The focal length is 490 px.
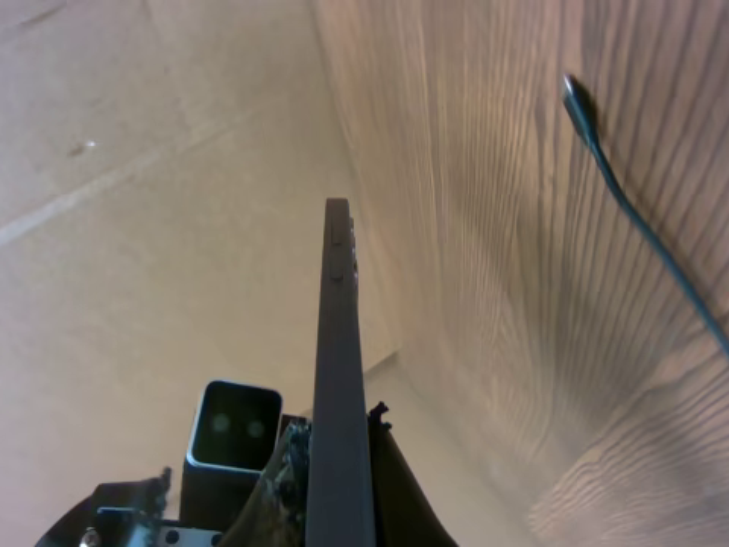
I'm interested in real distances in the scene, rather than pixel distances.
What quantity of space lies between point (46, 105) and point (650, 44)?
397 millimetres

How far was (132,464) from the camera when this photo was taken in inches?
30.53

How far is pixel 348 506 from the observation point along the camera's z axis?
0.064 m

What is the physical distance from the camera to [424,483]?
982 mm

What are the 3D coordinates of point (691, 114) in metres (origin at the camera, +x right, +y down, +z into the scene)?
(0.125, -0.060, 0.188)

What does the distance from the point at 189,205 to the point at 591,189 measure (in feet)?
1.267

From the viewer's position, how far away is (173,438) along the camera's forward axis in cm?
79.0

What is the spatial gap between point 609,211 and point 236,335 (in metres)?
0.548

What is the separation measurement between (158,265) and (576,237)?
42.3 centimetres

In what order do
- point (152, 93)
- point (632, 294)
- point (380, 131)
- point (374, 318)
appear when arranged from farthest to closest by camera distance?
point (374, 318), point (380, 131), point (152, 93), point (632, 294)

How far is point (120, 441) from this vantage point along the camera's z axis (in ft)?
2.348

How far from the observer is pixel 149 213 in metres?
0.482

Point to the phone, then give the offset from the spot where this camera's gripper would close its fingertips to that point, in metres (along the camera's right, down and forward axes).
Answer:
(340,350), offset (-0.002, -0.020, -0.003)

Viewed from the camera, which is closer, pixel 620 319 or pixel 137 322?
pixel 620 319

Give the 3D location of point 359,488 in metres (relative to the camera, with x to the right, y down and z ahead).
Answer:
(-0.001, 0.029, 0.067)

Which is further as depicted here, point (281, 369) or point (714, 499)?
point (281, 369)

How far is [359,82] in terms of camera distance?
0.429 meters

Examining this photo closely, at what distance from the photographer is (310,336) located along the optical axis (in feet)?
2.635
